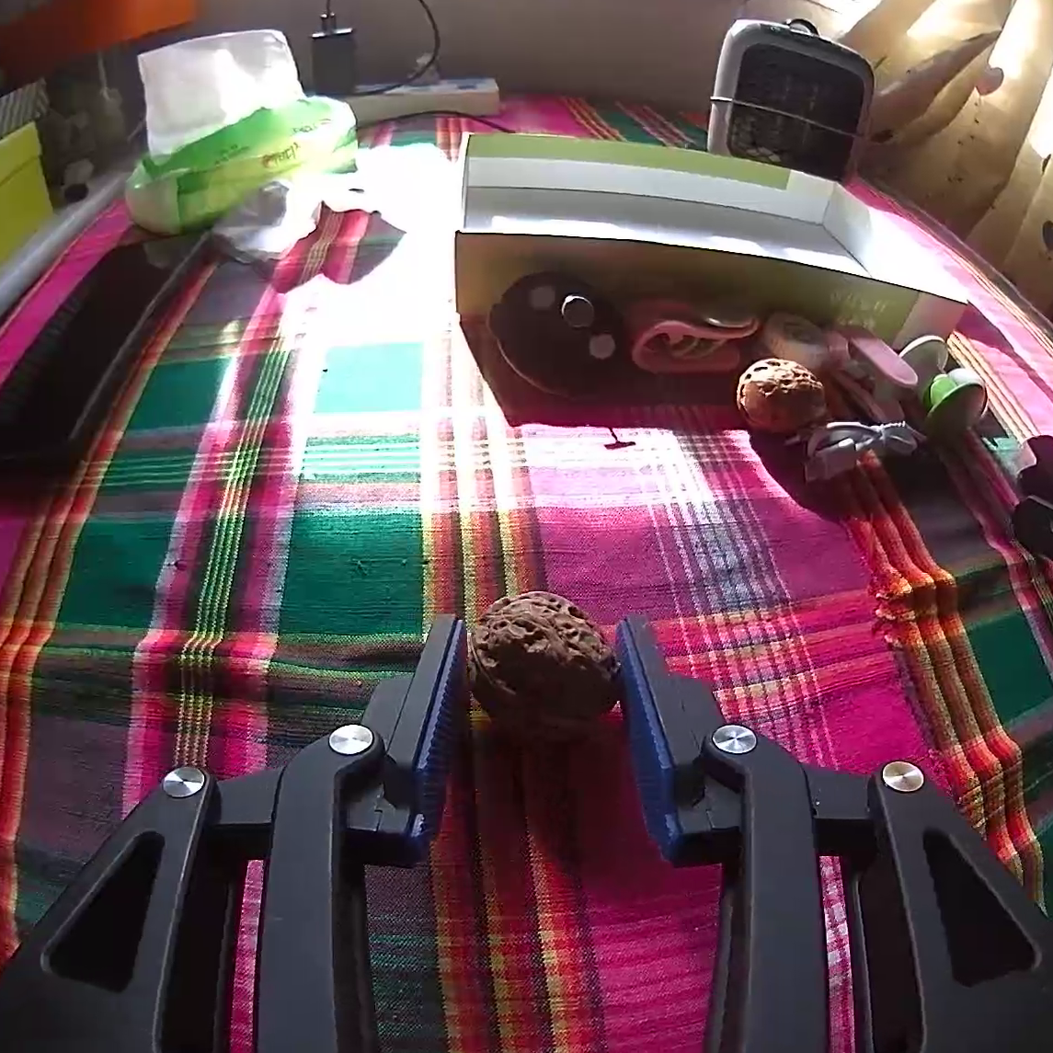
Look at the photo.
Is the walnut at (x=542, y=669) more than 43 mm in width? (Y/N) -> N
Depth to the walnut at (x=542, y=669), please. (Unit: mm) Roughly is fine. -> 101
